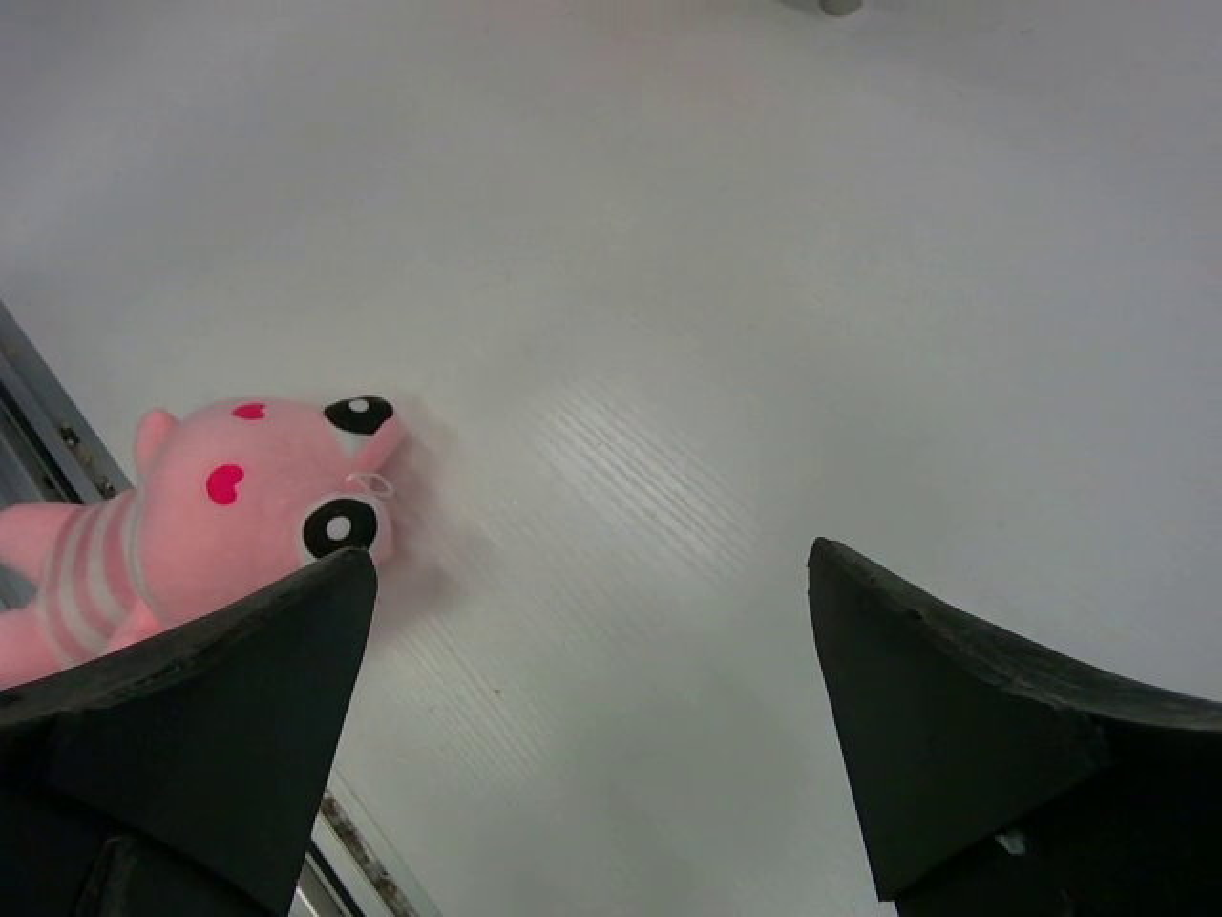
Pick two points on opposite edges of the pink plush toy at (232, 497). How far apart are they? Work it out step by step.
Actual size: about 19.1 cm
Endpoints: (18, 571), (404, 439)
Size in pixels = sqrt((404 - 18)^2 + (571 - 439)^2) = 408 px
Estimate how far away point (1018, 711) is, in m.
0.071
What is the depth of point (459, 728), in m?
0.335
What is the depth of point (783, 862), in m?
0.294
